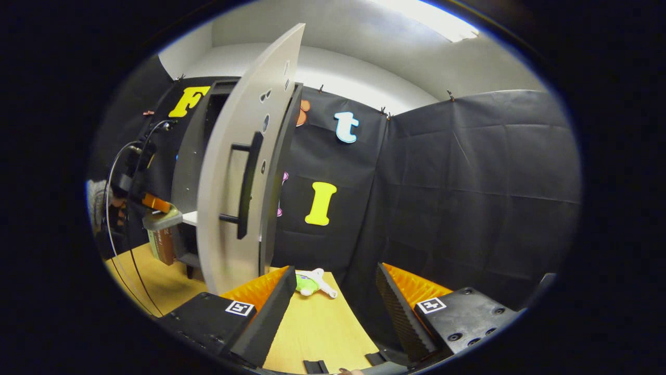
The range from the camera to point (347, 299) is 45.0 inches.
Measured from the camera, point (283, 99) is 15.8 inches away.
Point (363, 128) has a depth from the camera of 45.7 inches.
The estimated depth of point (355, 227) from the camera is 47.1 inches.
From where the picture was taken, point (264, 186) is about 17.5 inches away.
Between point (350, 192) and point (283, 99), the distance is 33.6 inches.
Between point (350, 192) and point (427, 99), the greater distance from the camera belongs to point (427, 99).
